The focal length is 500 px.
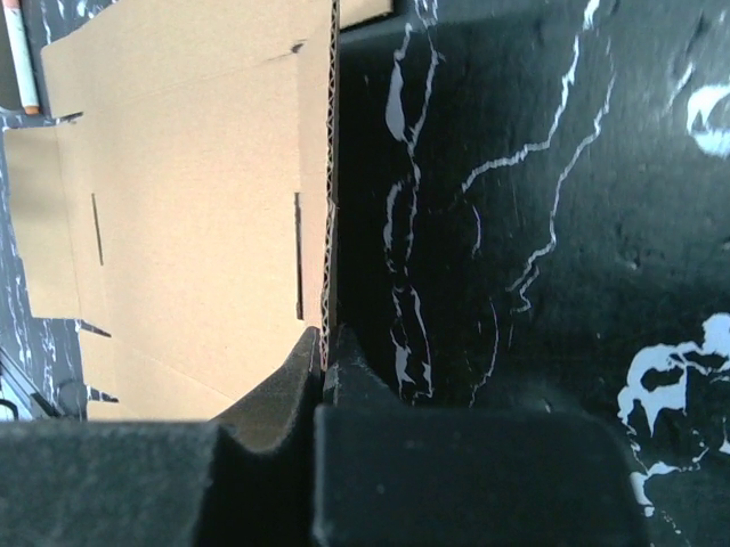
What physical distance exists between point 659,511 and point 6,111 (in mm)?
570

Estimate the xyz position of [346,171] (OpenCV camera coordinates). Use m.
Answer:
(-0.008, -0.042, 0.206)

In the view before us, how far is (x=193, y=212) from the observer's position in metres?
0.28

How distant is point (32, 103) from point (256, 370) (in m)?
0.37

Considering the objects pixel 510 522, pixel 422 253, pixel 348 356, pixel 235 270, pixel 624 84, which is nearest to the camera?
pixel 510 522

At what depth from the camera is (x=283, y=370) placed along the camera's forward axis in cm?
10.4

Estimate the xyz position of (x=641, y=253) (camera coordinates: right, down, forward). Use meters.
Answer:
(0.076, -0.005, 0.138)

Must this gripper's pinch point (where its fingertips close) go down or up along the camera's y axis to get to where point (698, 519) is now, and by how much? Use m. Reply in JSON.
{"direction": "down", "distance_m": 0.050}

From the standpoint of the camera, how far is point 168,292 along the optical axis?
0.31 metres

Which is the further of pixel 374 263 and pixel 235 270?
pixel 235 270

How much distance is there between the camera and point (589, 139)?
14.2cm

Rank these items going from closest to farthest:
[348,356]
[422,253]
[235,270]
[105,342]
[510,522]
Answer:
[510,522] → [348,356] → [422,253] → [235,270] → [105,342]

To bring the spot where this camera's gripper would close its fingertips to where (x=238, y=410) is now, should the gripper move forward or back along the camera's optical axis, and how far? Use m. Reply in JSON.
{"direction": "back", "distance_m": 0.066}

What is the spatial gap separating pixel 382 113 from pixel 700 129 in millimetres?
103

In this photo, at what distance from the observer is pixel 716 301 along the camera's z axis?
0.13 meters

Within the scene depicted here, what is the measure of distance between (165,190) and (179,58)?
77 mm

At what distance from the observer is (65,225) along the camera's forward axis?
0.41 m

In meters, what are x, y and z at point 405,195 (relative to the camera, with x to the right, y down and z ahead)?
(0.015, -0.029, 0.188)

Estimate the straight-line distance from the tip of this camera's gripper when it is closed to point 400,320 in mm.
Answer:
57

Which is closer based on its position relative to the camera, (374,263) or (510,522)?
(510,522)

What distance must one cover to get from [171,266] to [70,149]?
171mm

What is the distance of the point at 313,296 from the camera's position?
227mm

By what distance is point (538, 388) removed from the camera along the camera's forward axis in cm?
16.5

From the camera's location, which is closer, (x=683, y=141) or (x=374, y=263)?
(x=683, y=141)

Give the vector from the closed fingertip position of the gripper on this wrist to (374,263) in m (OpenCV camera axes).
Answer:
(0.015, -0.023, 0.055)

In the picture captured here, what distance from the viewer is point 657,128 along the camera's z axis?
13.0 centimetres

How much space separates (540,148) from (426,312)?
0.238ft
